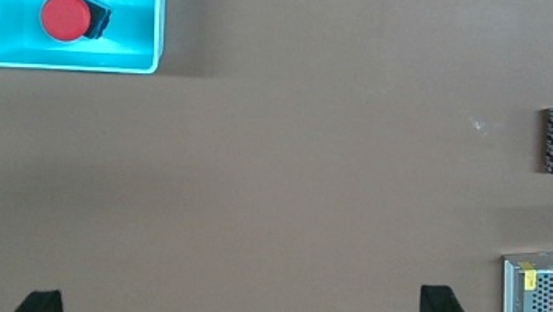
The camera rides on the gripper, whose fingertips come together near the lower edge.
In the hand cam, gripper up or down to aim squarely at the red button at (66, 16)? up
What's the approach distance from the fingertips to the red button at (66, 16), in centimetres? approximately 31.9 cm
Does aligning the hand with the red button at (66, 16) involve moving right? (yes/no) no
